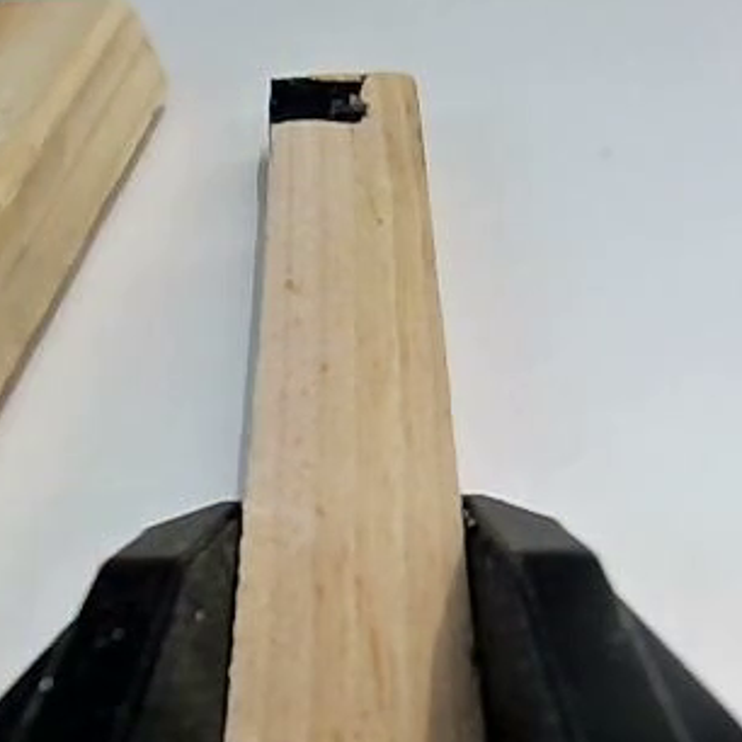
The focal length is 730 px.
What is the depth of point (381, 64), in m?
0.164
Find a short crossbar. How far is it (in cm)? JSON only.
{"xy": [347, 423], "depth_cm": 9.7}
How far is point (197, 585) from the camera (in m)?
0.075
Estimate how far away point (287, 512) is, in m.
0.091
